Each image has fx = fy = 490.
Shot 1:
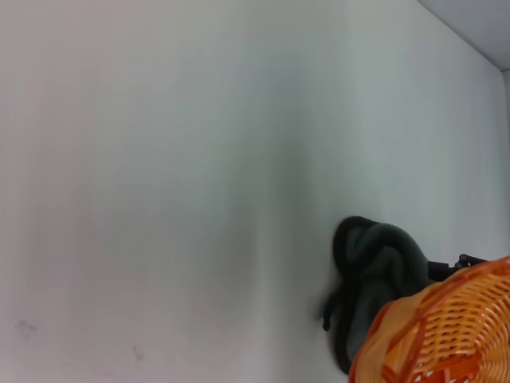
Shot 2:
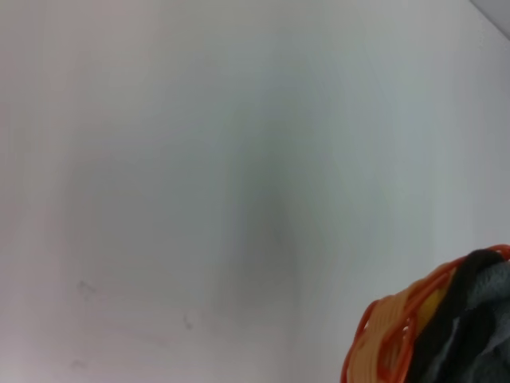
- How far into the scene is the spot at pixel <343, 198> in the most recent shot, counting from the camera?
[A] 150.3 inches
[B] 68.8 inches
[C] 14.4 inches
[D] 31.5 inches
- C
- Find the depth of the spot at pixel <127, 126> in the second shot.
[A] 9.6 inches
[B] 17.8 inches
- A
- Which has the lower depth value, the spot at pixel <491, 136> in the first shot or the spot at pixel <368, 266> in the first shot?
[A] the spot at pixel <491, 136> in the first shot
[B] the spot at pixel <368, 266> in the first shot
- B
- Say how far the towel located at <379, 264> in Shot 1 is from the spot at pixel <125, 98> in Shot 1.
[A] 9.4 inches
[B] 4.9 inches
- A
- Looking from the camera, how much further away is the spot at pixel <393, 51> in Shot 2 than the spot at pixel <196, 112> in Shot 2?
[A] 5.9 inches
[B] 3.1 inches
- A
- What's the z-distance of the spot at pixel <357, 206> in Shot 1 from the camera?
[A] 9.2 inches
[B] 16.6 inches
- B
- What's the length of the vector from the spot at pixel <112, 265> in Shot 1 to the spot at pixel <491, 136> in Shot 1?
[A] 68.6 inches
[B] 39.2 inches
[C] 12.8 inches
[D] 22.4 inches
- D
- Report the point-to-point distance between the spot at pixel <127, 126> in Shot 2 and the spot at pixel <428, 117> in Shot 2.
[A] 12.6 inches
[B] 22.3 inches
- A
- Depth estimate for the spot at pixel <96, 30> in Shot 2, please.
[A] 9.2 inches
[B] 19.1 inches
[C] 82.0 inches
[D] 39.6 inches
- A
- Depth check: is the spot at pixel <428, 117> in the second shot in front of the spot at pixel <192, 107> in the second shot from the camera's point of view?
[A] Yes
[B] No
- B
